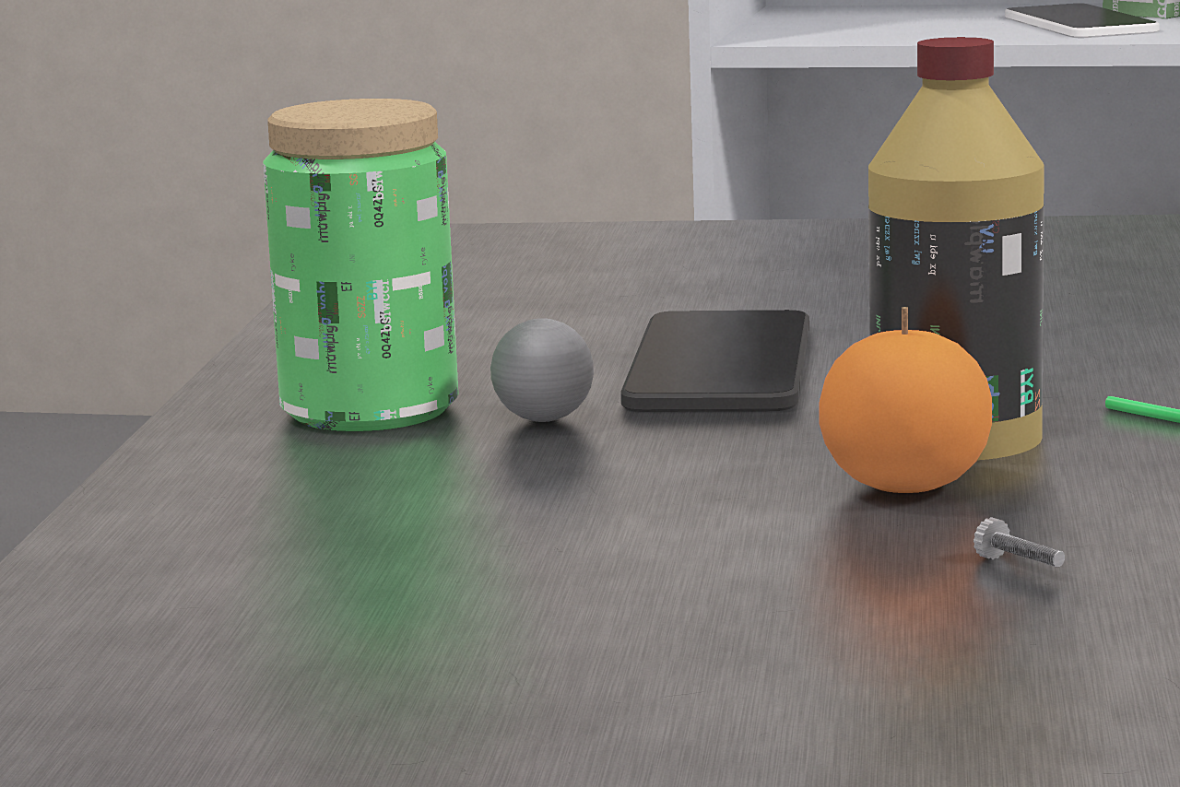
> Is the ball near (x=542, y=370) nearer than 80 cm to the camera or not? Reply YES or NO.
NO.
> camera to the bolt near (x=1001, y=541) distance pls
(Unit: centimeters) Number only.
94
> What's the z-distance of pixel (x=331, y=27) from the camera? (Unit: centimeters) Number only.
453
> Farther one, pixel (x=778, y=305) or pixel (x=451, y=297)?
pixel (x=778, y=305)
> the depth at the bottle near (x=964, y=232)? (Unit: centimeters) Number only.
104
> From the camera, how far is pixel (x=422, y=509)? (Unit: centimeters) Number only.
103
